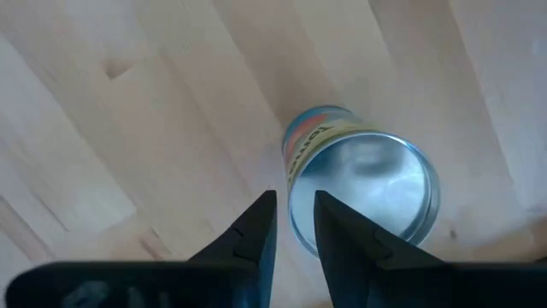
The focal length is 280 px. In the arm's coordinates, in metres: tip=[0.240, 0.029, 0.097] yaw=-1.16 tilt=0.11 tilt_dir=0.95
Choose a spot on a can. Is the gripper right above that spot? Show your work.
Can: at (348, 159)
Going straight down, the gripper lands at: (298, 186)
Error right in the picture ≈ 0.023 m
Error up in the picture ≈ 0.011 m
Picture right, in the arm's axes = (cos(yaw), sin(yaw)) = (cos(-1.16), sin(-1.16)) = (0.399, -0.917)
Picture up, in the arm's axes = (-sin(yaw), cos(yaw)) = (0.917, 0.399)
Move = error right · picture right + error up · picture up = 0.023 · (0.399, -0.917) + 0.011 · (0.917, 0.399) = (0.019, -0.017) m
Goal = tip + move = (0.240, 0.029) + (0.019, -0.017) = (0.259, 0.012) m
Distance to move = √(0.019² + (-0.017)²) = 0.025 m
Lined up (within 0.02 m)? 0.025 ≥ 0.02, so no
